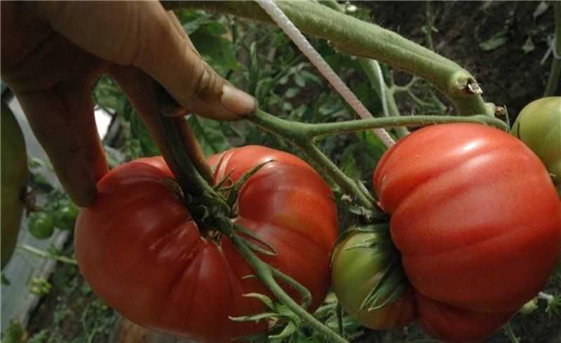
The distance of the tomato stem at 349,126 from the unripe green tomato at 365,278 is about 8.4 cm.
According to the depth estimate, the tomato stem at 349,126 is 55.2 cm from the camera.
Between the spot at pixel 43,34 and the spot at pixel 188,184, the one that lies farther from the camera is the spot at pixel 188,184.
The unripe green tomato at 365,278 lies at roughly 56.3 cm from the camera.
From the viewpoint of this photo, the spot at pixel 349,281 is 57.0 cm away.
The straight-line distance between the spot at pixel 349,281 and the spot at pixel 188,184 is 11.2 cm.
